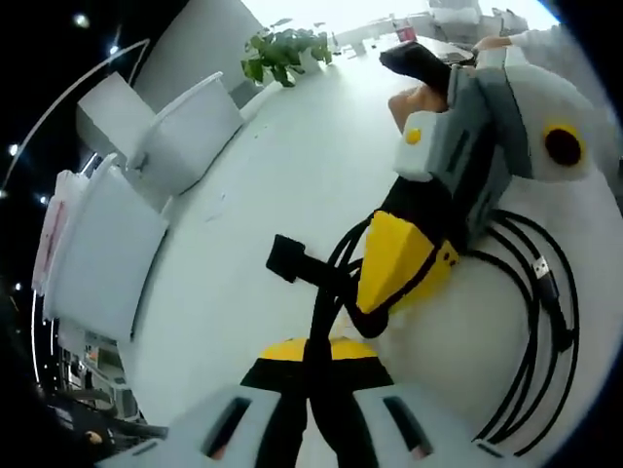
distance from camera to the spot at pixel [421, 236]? 0.072 meters
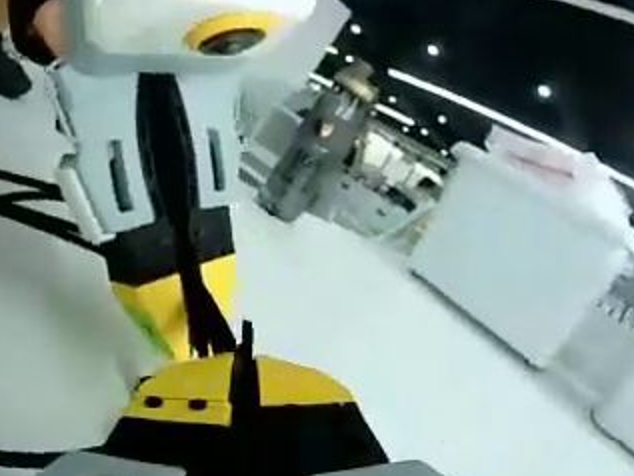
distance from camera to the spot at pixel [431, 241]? 0.829 meters
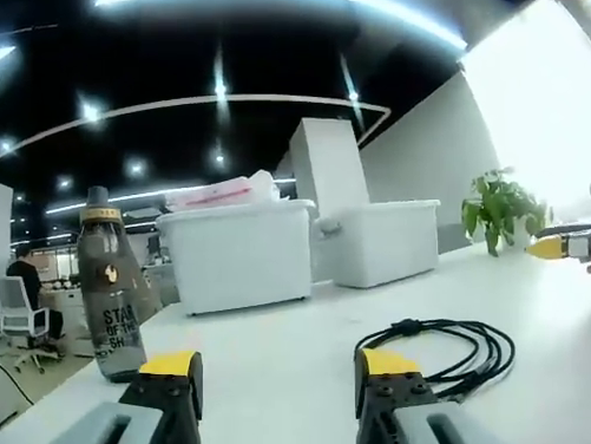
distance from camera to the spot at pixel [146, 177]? 4.169 meters
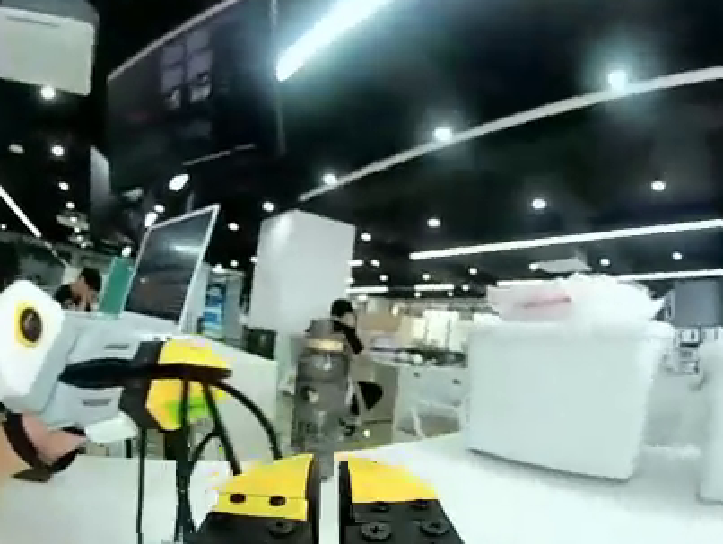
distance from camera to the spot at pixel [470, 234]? 5.475 meters
